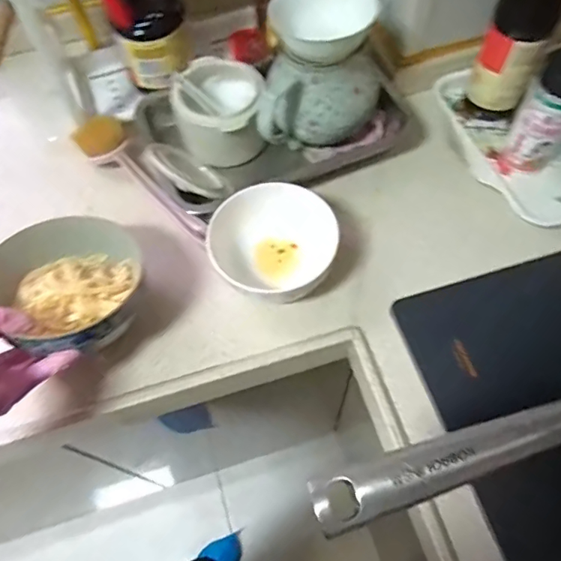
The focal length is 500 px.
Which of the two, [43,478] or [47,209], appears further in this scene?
[43,478]

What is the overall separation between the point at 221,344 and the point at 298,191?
0.187 meters

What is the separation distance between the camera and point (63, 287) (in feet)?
1.566

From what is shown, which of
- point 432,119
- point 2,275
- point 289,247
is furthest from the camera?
point 432,119

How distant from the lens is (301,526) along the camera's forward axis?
1207 mm

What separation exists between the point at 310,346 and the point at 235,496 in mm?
857

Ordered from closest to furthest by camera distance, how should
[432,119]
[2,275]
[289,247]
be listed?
[2,275] → [289,247] → [432,119]

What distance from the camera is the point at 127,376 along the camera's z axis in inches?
19.85

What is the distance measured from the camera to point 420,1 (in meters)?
0.585

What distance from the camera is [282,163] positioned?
0.642m

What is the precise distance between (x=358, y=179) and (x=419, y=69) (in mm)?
183

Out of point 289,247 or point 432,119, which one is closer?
point 289,247

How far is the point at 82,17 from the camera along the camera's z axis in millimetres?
689

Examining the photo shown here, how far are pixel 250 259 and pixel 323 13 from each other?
0.875 ft

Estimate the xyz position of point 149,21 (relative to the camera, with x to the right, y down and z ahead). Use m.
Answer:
(-0.158, -0.312, 0.597)

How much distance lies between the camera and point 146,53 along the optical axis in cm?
62.7

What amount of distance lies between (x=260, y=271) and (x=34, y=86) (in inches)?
16.37

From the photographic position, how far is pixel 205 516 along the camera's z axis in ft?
3.970

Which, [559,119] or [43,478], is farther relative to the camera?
[43,478]

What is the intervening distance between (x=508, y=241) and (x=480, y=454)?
364mm

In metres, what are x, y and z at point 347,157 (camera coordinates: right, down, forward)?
(0.080, -0.147, 0.594)

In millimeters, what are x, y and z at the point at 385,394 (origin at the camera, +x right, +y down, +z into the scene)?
(103, 111, 486)

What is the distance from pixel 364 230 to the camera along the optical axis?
575mm
